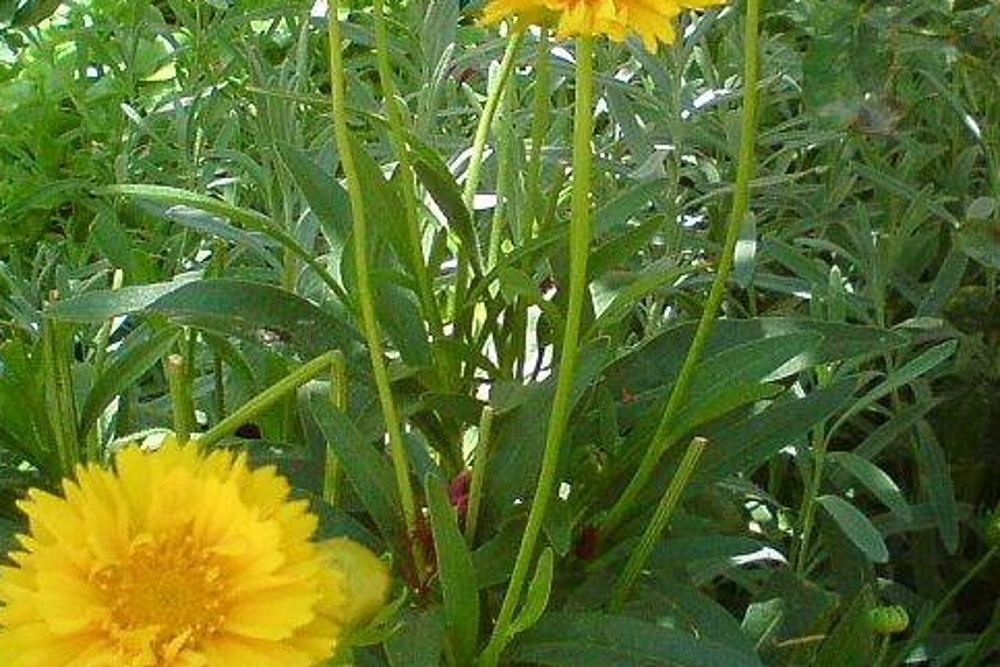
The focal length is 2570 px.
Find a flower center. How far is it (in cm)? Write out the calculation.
Pixel: (162, 593)
Endpoints: (104, 599), (222, 585)
Size in pixels = sqrt((222 - 104)^2 + (599 - 585)^2) = 119 px
Real size: about 1.8 cm
Depth = focal length * real size / size in pixels = 2570 * 1.8 / 119 = 38.9 cm
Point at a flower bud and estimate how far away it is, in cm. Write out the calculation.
Pixel: (357, 581)
Endpoints: (344, 537), (367, 622)
Size in pixels = sqrt((367 - 344)^2 + (622 - 537)^2) = 88 px
Real size: about 1.4 cm
Depth = focal length * real size / size in pixels = 2570 * 1.4 / 88 = 40.9 cm
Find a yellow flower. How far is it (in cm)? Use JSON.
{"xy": [164, 607], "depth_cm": 38.1}
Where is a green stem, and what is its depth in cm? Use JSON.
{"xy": [744, 114], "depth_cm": 48.5}
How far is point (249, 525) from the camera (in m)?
0.39
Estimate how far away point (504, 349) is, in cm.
59.7
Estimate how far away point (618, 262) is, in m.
0.59
